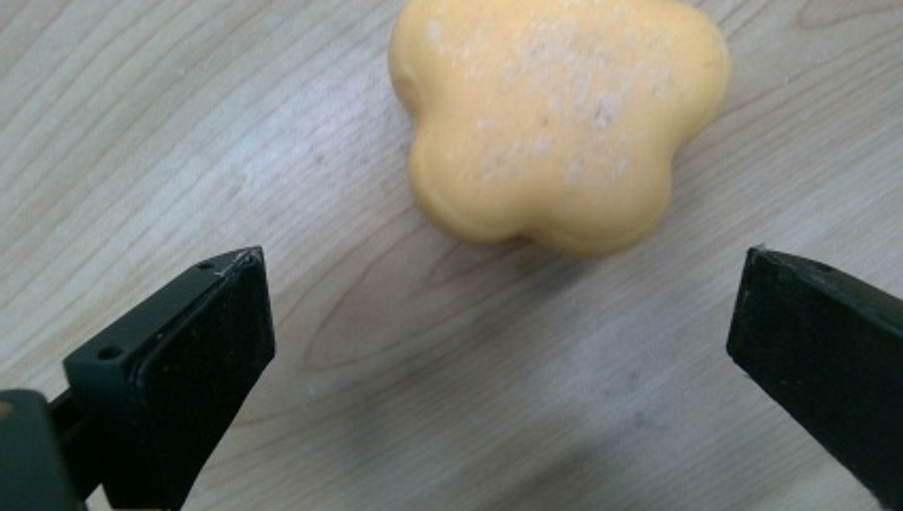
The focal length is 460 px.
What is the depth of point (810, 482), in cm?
12.1
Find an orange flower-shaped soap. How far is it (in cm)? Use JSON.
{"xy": [559, 118], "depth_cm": 7.9}
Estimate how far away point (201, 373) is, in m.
0.067
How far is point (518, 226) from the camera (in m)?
0.086
